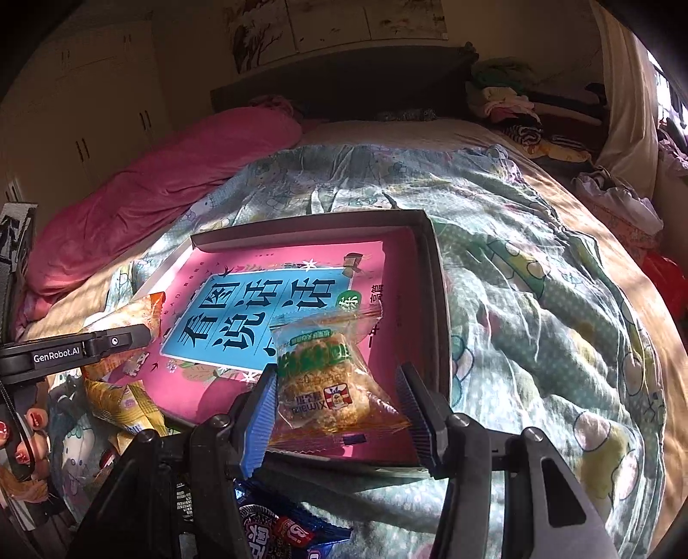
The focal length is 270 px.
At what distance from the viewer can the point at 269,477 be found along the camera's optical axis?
0.122 m

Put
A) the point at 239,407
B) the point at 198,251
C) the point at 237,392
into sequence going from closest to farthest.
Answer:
the point at 239,407 < the point at 237,392 < the point at 198,251

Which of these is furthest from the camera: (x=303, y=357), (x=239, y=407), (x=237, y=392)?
(x=237, y=392)

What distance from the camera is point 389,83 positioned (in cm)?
136.2

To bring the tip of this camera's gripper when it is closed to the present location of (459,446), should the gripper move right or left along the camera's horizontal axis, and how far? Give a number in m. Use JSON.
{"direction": "right", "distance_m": 0.034}

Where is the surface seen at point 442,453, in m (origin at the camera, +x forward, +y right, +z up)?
(0.065, 0.030, -0.045)

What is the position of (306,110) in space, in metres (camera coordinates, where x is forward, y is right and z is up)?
(1.632, -0.261, 1.455)

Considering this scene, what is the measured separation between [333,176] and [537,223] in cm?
37.3

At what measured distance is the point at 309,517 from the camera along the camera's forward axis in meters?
0.101

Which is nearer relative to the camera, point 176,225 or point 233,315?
point 233,315

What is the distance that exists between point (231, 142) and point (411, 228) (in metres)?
0.748

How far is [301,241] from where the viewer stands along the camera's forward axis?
0.953ft

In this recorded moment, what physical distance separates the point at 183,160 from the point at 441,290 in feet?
2.536

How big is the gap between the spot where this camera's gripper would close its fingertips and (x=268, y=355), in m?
0.072

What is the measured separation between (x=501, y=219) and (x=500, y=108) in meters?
1.313

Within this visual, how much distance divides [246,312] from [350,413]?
14.6 cm

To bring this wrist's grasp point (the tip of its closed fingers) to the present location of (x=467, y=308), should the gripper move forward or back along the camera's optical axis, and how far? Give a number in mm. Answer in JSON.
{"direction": "forward", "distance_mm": 43}

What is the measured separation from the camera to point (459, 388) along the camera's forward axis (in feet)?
0.466

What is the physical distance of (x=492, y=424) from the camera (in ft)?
0.398

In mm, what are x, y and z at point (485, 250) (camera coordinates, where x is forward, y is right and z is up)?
(217, 135, 47)

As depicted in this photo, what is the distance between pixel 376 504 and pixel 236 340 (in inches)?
6.05

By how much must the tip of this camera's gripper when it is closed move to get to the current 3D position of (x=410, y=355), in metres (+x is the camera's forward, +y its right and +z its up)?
(0.030, 0.042, 0.002)

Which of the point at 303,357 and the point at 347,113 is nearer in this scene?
the point at 303,357

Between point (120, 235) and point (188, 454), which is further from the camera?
point (120, 235)

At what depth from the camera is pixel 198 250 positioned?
1.034ft

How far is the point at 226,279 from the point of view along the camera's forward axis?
10.44 inches

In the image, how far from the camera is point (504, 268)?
19.7 cm
